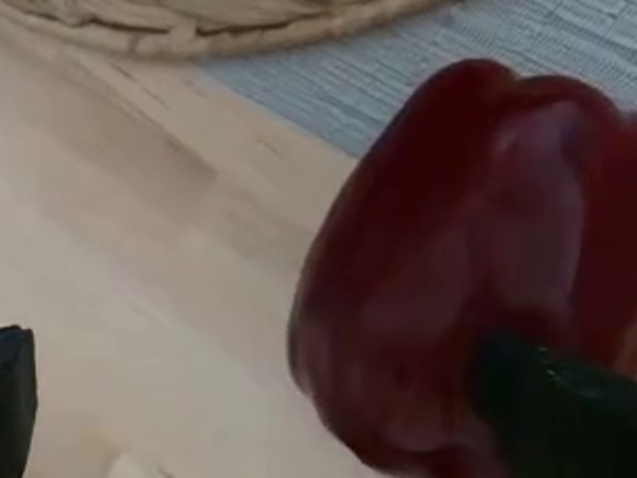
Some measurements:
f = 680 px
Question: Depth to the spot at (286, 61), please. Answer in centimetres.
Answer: 19.3 centimetres

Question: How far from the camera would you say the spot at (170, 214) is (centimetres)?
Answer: 20.4 centimetres

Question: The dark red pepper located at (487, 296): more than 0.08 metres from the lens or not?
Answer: yes

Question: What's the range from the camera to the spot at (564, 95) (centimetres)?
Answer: 12.6 centimetres

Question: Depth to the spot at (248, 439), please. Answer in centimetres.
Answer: 19.8 centimetres

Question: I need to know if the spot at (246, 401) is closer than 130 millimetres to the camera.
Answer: no

